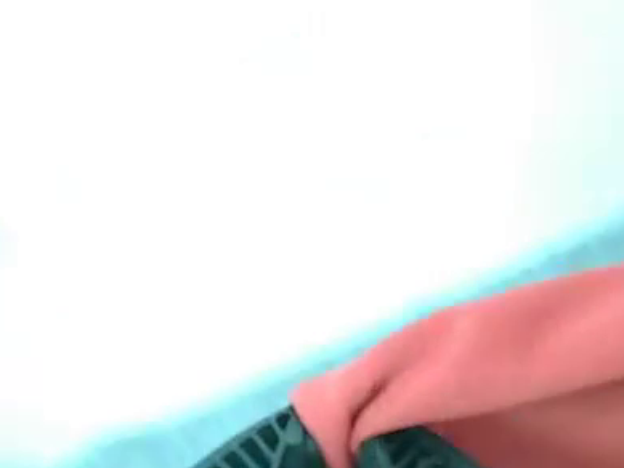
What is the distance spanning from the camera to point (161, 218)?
55.0cm

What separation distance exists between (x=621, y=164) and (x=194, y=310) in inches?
14.00

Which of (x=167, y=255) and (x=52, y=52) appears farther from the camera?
(x=167, y=255)

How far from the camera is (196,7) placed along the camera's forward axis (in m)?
0.456

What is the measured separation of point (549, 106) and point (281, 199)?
0.668ft

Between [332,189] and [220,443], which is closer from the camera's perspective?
[332,189]

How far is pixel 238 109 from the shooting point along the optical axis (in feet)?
1.636

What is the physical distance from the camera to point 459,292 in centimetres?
59.1

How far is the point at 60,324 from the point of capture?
608 millimetres

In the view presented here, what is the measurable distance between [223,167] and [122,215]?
0.085 m

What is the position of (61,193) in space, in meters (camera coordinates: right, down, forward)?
(-0.175, -0.028, 0.532)

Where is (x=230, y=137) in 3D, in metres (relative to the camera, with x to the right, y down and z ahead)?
(-0.056, -0.066, 0.511)

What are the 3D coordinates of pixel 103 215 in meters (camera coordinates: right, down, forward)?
(-0.151, -0.013, 0.545)

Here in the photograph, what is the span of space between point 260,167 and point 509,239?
20.5cm

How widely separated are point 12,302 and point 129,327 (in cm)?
8.9

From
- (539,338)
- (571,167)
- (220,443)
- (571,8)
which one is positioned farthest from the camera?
(220,443)

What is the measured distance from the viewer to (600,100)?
505 mm

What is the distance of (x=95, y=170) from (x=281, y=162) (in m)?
0.127

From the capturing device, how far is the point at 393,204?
55.1cm

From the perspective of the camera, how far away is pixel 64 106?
49.1cm

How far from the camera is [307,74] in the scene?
1.595ft

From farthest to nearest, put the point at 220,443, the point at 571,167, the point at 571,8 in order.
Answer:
the point at 220,443, the point at 571,167, the point at 571,8

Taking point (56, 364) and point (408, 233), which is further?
point (56, 364)
